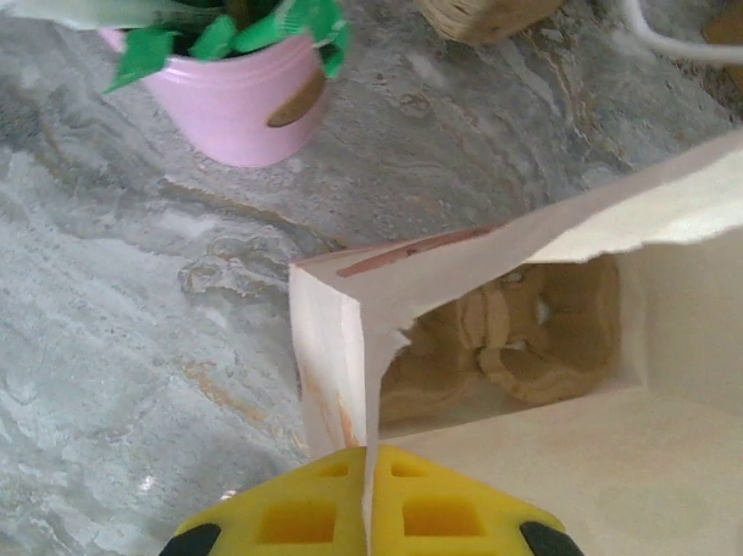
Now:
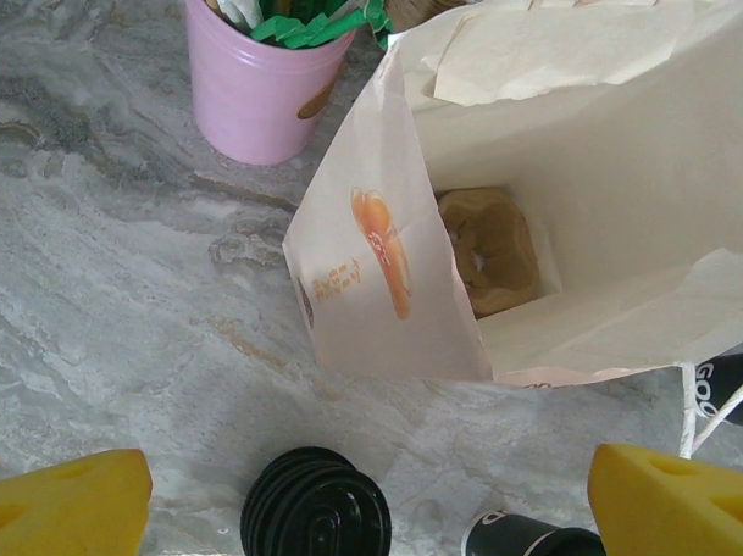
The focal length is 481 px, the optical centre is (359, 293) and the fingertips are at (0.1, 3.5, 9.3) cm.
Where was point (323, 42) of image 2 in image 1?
[255, 49]
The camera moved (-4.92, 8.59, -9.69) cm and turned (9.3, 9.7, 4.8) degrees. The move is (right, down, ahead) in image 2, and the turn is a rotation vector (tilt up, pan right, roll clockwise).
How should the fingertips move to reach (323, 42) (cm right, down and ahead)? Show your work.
Match in image 1: (255, 49)
Lens distortion: small
With the camera's turn undone = (255, 49) rotated by (-9.3, -9.7, -4.8) degrees = (159, 143)
Shift in x = 159 - 323 = -164 px
Pixels from centre = 159 - 359 = -200 px
Depth = (focal length * move right - pixels from centre * move ahead) / shift = (481 * (-4.92) - (-200) * (-9.69)) / (-164) = (-2366.52 - 1938) / (-164) = -4304.52 / (-164) = 26.2 cm
Right of the camera: about -2.0 cm
Down from the camera: about -13.8 cm
From the fingertips = (right, down, depth) - fingertips = (-2.0, -13.8, 26.2) - (0.1, 3.5, 9.3) = (-2.1, -17.3, 16.9) cm
Between the fingers? no
